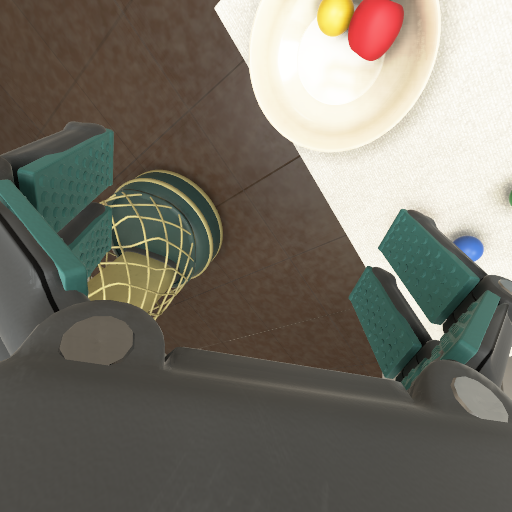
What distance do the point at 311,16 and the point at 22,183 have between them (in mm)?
342

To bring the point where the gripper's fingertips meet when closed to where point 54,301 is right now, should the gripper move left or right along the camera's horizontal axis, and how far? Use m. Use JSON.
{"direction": "left", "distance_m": 0.029}

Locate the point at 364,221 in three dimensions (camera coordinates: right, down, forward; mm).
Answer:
(147, -47, 411)

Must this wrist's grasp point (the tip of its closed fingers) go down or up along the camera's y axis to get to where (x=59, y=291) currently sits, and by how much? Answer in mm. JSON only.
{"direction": "down", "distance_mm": 17}

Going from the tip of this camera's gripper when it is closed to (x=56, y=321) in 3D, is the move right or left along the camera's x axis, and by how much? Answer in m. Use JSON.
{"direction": "left", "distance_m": 0.023}

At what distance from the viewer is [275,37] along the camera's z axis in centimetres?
31.3

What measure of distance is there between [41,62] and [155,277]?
109.0 cm

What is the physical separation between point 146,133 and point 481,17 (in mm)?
1365

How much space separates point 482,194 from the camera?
0.349 metres

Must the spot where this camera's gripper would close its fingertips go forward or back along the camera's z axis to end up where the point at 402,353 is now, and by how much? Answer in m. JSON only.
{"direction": "back", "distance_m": 0.021}

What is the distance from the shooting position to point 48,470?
25 millimetres

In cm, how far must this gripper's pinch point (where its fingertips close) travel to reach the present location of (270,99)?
25.9

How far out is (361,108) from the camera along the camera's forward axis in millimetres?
330

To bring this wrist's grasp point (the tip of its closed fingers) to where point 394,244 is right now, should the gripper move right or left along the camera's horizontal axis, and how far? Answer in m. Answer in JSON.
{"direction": "right", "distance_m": 0.058}

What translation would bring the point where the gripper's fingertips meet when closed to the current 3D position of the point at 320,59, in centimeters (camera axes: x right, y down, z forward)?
(7.0, -19.6, 19.4)

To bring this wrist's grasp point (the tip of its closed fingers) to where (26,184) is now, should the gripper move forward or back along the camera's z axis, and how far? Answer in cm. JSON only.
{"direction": "back", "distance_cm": 6.0}

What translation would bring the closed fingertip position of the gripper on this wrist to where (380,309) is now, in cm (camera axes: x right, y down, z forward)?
(5.3, 3.4, -0.4)

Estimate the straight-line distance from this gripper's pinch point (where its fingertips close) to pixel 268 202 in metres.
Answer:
1.279

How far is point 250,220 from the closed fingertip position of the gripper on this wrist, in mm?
1349

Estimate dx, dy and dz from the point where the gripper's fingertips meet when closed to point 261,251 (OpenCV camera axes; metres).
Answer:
(0.030, -0.011, 1.419)
